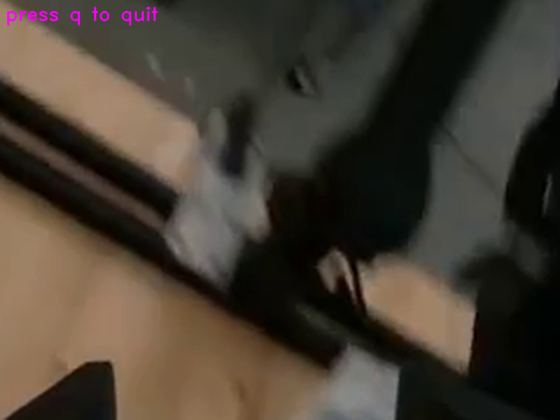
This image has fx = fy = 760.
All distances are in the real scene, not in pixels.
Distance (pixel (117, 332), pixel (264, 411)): 12.0 centimetres
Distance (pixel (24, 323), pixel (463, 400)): 41.3 centimetres
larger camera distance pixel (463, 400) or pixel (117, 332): Pixel (117, 332)
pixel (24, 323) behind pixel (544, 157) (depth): 8.4 centimetres
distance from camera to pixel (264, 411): 53.0 centimetres
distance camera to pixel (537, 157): 38.0 centimetres
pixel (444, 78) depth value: 49.1 centimetres
